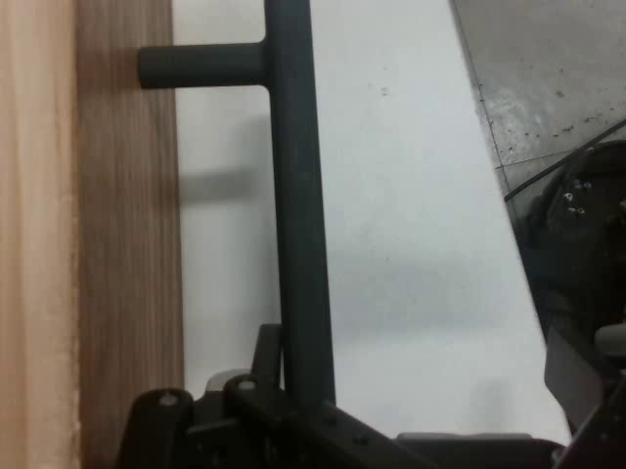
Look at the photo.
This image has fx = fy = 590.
[INFO] camera range to the drawer handle at column 298, row 226: 15 cm
[INFO] the spot at column 290, row 441 camera depth: 11 cm
[INFO] the spot at column 462, row 394 depth from viewpoint: 24 cm
[INFO] farther of the spot at column 58, row 207 and the spot at column 435, row 293: the spot at column 435, row 293
[INFO] the spot at column 382, row 145 depth estimate: 26 cm
[INFO] viewer distance to the spot at column 477, row 359: 24 cm
